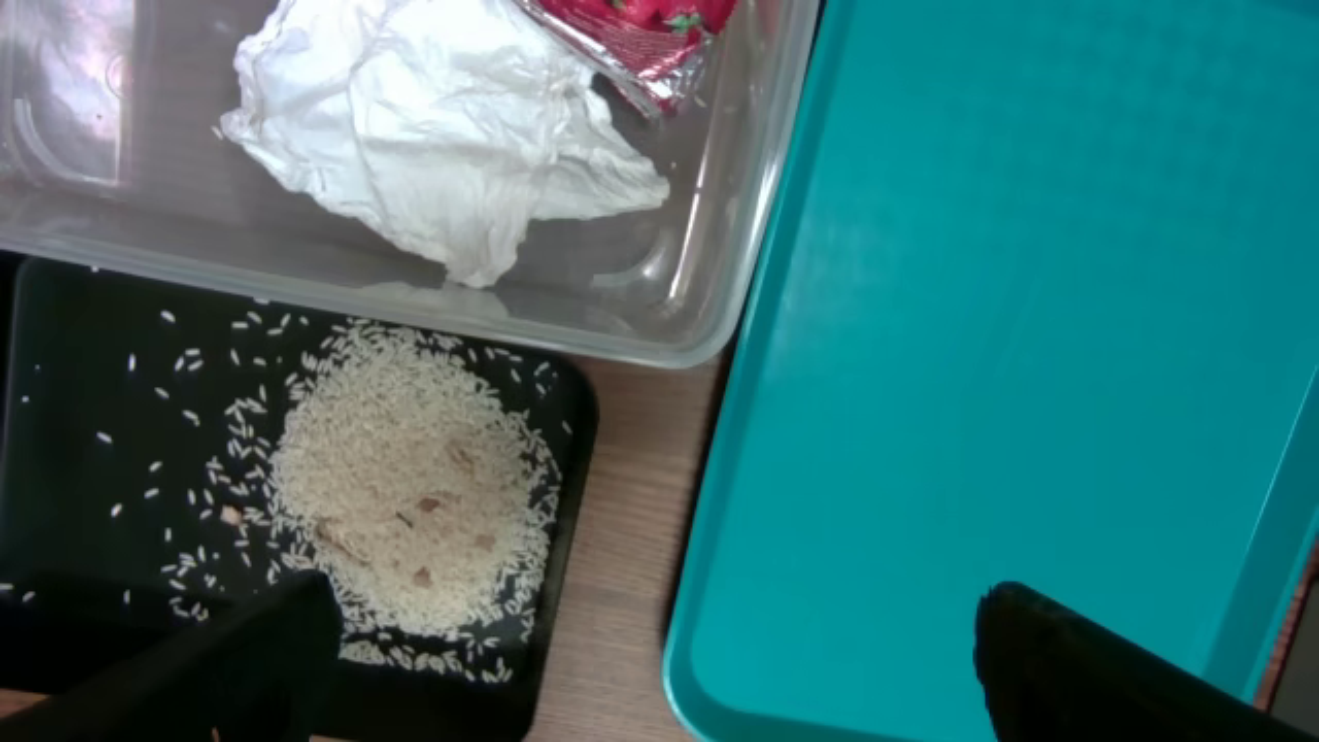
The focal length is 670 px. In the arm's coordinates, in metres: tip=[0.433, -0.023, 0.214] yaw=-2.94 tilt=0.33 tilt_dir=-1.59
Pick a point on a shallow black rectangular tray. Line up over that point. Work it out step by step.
Shallow black rectangular tray: at (79, 555)
Spot straight below the gripper: (625, 380)
Error right in the picture: about -0.255 m
Error up in the picture: about -0.082 m
Picture right, in the arm's axes = (cos(yaw), sin(yaw)) = (cos(-2.94), sin(-2.94)) = (-0.980, -0.200)
Picture up, in the arm's axes = (-sin(yaw), cos(yaw)) = (0.200, -0.980)
Move = error right * picture right + error up * picture up = -0.255 * (-0.980, -0.200) + (-0.082) * (0.200, -0.980) = (0.234, 0.131) m
Goal = tip + move = (0.433, -0.023) + (0.234, 0.131) = (0.667, 0.108) m
Length of the move = sqrt(0.234^2 + 0.131^2) = 0.268 m
Lined up already (within 0.02 m)? 0.268 >= 0.02, so no
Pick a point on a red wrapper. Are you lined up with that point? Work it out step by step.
Red wrapper: at (644, 40)
Spot straight below the gripper: (625, 380)
Error right in the picture: about 0.007 m
Error up in the picture: about 0.137 m
Picture right, in the arm's axes = (cos(yaw), sin(yaw)) = (cos(-2.94), sin(-2.94)) = (-0.980, -0.200)
Picture up, in the arm's axes = (-sin(yaw), cos(yaw)) = (0.200, -0.980)
Move = error right * picture right + error up * picture up = 0.007 * (-0.980, -0.200) + 0.137 * (0.200, -0.980) = (0.021, -0.136) m
Goal = tip + move = (0.433, -0.023) + (0.021, -0.136) = (0.454, -0.159) m
Length of the move = sqrt(0.021^2 + (-0.136)^2) = 0.138 m
Lined up (within 0.02 m)? 0.138 >= 0.02, so no
